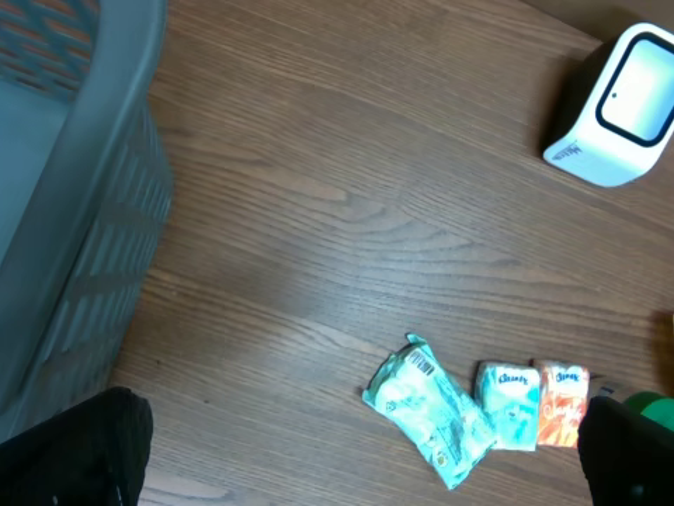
> Given 40 inches, is point x=407, y=249 nearer the camera than that?
(a) Yes
(b) No
(a) Yes
> Given point x=35, y=454 and point x=570, y=221, return the one closer to the camera.
(a) point x=35, y=454
(b) point x=570, y=221
(a) point x=35, y=454
> Point x=458, y=128 is how far from point x=42, y=463?
(a) 17.2 inches
(b) 9.7 inches
(a) 17.2 inches
> dist point x=570, y=221 to point x=611, y=298?
(a) 3.6 inches
(b) 5.6 inches
(a) 3.6 inches
> What depth does the camera see point x=458, y=128 at?
(a) 12.0 inches
(b) 25.6 inches
(c) 17.5 inches
(c) 17.5 inches
> Estimate the camera's range to point x=42, y=463.
(a) 0.8 inches
(b) 1.5 inches
(c) 2.8 inches
(d) 0.5 inches
(c) 2.8 inches
> How far is point x=35, y=454 away from point x=201, y=104?
(a) 7.5 inches
(b) 3.7 inches
(c) 15.2 inches
(d) 1.8 inches
(c) 15.2 inches
> Find the depth of point x=611, y=298.
(a) 5.0 inches
(b) 18.1 inches
(c) 9.5 inches
(b) 18.1 inches
